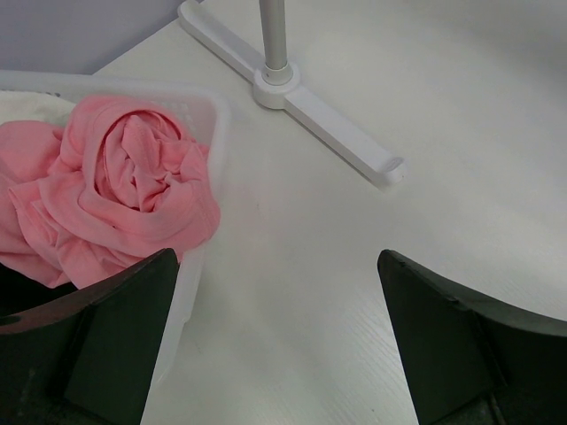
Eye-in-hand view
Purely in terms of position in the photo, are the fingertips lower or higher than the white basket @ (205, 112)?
Lower.

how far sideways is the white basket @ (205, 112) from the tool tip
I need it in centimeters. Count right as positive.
-7.1

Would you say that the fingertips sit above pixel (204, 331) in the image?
Yes.

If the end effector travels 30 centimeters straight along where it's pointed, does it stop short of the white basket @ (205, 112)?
No.

